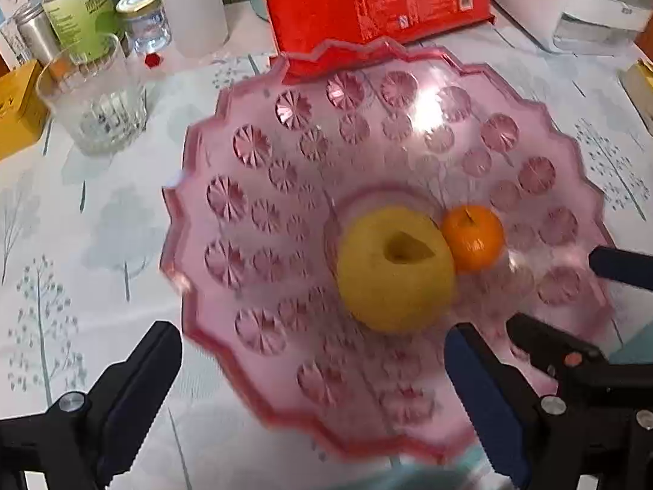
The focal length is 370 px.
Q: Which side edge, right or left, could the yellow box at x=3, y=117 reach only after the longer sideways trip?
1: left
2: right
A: 2: right
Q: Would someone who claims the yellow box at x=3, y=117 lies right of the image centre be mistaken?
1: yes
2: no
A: 1: yes
